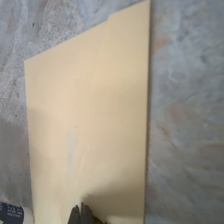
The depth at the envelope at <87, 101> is 9.1 cm.
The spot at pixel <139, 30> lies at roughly 7.5 cm from the camera.
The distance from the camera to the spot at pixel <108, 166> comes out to 8.3 cm.
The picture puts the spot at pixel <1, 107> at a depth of 16.1 cm.
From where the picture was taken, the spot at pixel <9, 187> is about 16.0 cm away.
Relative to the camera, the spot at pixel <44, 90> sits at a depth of 11.3 cm.
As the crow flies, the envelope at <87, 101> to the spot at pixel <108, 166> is 3.8 cm.
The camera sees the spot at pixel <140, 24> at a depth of 7.5 cm.
